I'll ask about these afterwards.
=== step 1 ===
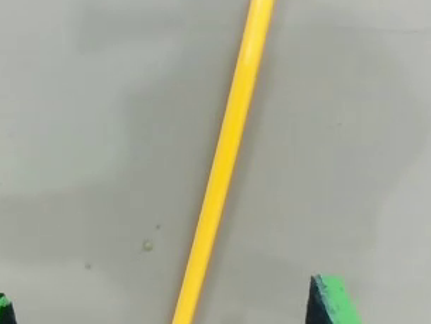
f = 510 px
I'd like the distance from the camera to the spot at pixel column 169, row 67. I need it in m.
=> 0.177 m
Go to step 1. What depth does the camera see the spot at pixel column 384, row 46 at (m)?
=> 0.181 m
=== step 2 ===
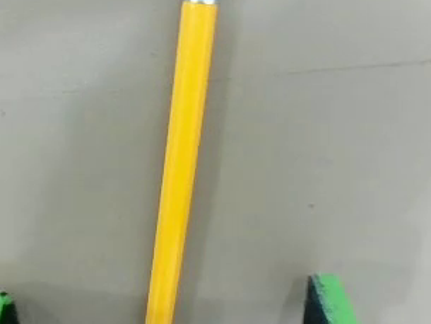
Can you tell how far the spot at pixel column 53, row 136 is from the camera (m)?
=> 0.119 m
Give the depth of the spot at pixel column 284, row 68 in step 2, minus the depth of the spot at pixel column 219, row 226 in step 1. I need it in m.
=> -0.077 m
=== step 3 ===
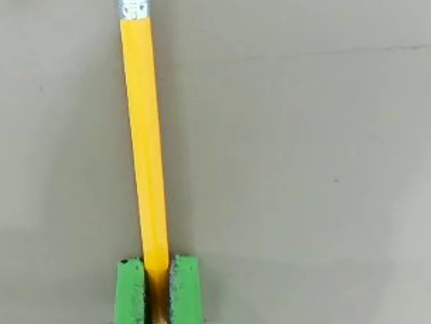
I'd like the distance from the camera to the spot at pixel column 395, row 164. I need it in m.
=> 0.140 m
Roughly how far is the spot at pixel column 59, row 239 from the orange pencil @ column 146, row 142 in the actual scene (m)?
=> 0.041 m
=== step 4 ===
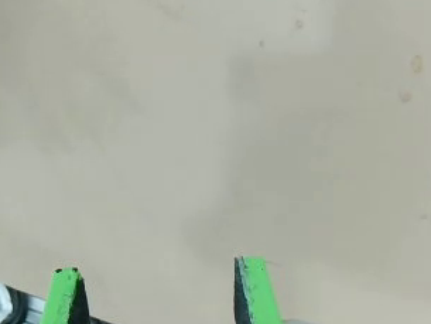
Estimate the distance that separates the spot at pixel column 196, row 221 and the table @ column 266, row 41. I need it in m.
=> 0.147 m
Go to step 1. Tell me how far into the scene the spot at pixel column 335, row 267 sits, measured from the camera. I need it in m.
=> 0.208 m
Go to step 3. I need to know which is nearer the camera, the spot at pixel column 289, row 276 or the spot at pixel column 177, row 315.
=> the spot at pixel column 177, row 315
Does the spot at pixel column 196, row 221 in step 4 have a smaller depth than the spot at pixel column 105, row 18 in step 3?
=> no
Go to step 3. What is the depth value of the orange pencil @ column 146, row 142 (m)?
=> 0.123 m
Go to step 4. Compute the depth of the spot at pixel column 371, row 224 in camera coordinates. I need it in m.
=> 0.355 m
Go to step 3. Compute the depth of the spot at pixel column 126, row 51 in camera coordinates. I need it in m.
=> 0.114 m
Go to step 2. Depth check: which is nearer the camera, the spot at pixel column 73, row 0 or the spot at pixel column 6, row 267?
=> the spot at pixel column 73, row 0
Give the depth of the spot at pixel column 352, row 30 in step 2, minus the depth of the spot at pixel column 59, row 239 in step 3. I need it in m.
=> -0.020 m
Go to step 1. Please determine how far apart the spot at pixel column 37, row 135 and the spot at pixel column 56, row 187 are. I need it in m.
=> 0.022 m
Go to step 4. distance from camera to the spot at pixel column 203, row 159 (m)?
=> 0.366 m
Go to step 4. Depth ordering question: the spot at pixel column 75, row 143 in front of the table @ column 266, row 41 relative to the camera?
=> no
